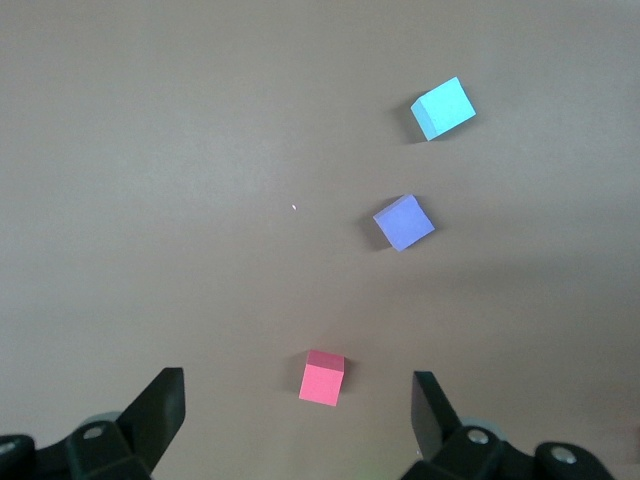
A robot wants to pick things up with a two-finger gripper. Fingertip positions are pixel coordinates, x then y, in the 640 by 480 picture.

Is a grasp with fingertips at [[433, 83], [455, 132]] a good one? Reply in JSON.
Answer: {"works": true}

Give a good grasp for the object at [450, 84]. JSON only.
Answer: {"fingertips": [[430, 84], [458, 133]]}

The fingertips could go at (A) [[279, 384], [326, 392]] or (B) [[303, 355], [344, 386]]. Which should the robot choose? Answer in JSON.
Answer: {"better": "B", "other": "finger_hits_object"}

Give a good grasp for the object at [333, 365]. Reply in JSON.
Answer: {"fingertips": [[298, 370], [345, 380]]}

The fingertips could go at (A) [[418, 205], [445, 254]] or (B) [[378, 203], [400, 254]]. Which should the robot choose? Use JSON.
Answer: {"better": "B", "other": "finger_hits_object"}

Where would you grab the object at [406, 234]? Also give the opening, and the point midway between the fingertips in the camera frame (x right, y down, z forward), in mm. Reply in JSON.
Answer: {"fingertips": [[378, 237], [424, 206]], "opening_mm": 85, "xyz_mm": [120, -34, 596]}

